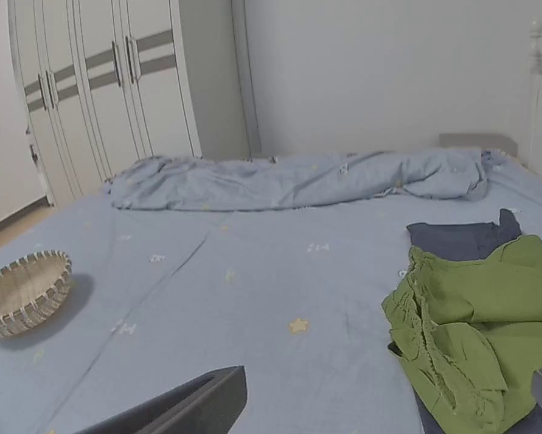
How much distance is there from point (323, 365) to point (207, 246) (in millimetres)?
478

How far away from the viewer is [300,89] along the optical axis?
1803 millimetres

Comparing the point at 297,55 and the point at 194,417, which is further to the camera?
the point at 297,55

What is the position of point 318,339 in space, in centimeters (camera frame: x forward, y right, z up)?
(45.9, 6.4, -18.5)

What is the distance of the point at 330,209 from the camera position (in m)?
0.875

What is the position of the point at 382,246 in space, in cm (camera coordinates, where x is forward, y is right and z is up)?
(65.5, 24.0, -6.4)

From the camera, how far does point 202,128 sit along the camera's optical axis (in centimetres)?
163.3

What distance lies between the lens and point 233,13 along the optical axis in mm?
1744

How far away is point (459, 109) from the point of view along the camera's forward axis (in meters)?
1.485

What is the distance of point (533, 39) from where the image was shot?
2.631 ft

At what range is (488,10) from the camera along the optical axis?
1202mm

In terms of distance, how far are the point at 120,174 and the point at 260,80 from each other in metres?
0.962

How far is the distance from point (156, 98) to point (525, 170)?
5.639 ft

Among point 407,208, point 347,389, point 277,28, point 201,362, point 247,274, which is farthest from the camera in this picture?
point 277,28

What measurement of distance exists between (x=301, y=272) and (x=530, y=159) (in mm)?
1027

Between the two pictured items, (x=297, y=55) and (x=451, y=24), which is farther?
(x=297, y=55)

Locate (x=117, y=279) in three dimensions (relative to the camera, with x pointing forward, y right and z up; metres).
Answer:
(0.740, -0.363, -0.139)

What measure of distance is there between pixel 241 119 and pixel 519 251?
5.782 feet

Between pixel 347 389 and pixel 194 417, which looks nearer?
pixel 194 417

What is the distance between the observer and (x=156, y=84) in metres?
1.570

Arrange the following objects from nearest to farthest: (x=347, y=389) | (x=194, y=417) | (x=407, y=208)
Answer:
(x=194, y=417)
(x=347, y=389)
(x=407, y=208)

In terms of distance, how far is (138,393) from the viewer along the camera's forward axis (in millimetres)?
432

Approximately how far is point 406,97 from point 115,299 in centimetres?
163.8
